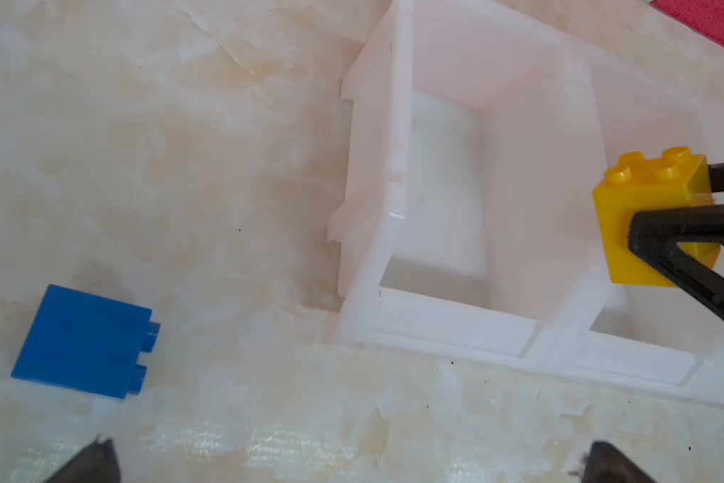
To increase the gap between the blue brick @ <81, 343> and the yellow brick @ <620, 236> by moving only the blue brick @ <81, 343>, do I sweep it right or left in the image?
left
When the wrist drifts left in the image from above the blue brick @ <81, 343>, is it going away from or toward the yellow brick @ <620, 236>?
away from
